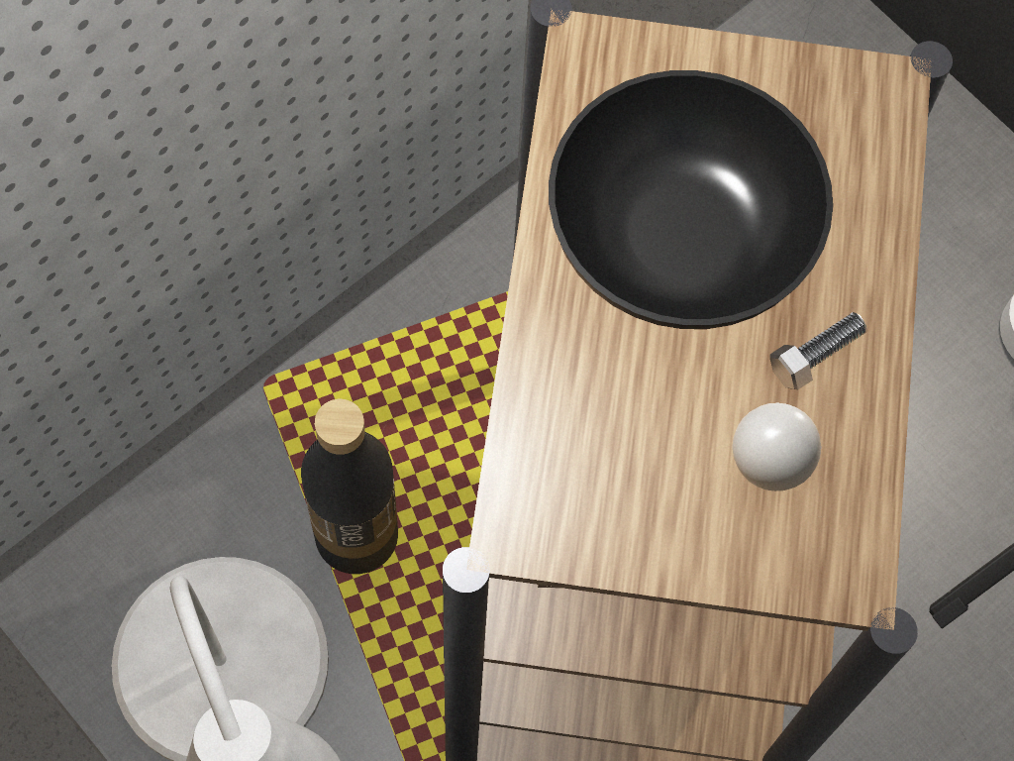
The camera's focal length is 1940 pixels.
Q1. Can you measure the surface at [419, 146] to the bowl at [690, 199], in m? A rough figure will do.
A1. 1.3 metres or so.

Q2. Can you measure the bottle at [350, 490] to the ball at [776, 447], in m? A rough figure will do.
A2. 0.4 metres or so.

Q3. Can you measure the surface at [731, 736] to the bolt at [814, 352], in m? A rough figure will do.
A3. 0.4 metres or so.

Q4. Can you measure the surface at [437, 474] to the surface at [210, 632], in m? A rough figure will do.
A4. 0.2 metres or so.

